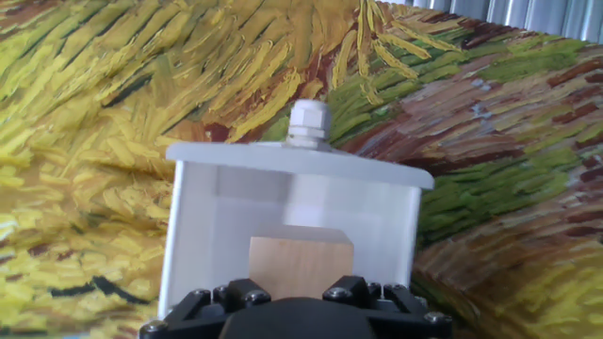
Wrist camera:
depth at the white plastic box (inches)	14.0
